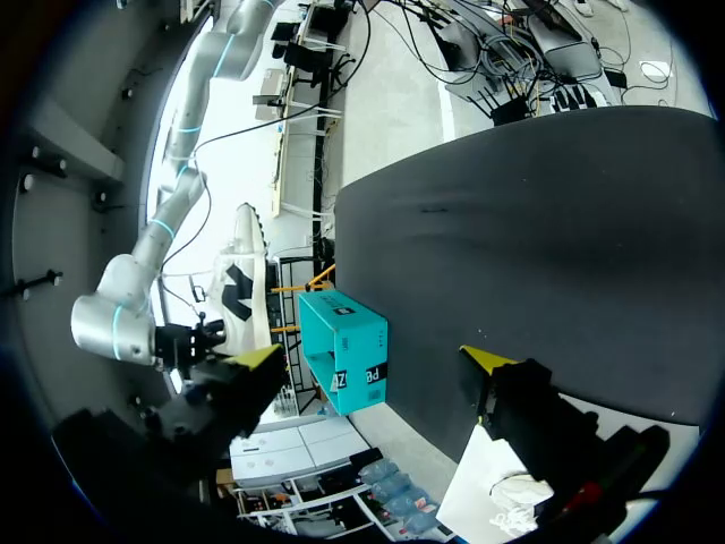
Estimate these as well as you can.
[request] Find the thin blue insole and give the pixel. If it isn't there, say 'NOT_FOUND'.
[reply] NOT_FOUND
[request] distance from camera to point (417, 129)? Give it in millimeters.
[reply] About 1530mm from the camera.
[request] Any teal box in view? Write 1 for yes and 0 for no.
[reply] 1
